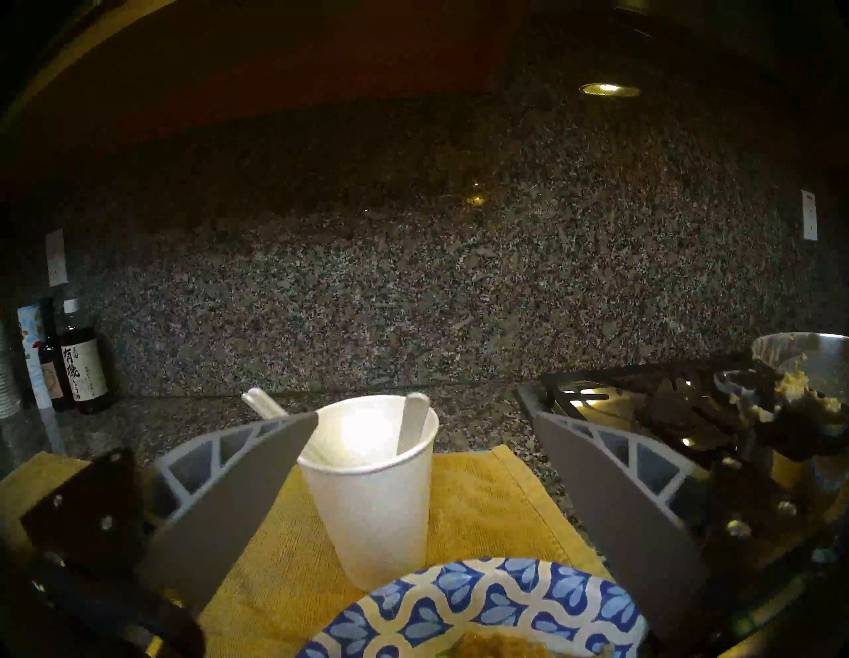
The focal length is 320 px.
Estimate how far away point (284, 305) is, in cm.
50.9
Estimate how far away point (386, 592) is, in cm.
14.4
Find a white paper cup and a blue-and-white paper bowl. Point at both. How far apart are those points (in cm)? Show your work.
White paper cup: at (371, 496), depth ≈ 16.0 cm
Blue-and-white paper bowl: at (500, 592), depth ≈ 14.8 cm
Offset across the image ≈ 8.3 cm
Depth offset = 16.0 - 14.8 = 1.2 cm
Total distance = √(offset across the image² + depth offset²) = √(8.3² + 1.2²) = 8.4 cm
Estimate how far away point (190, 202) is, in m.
0.471
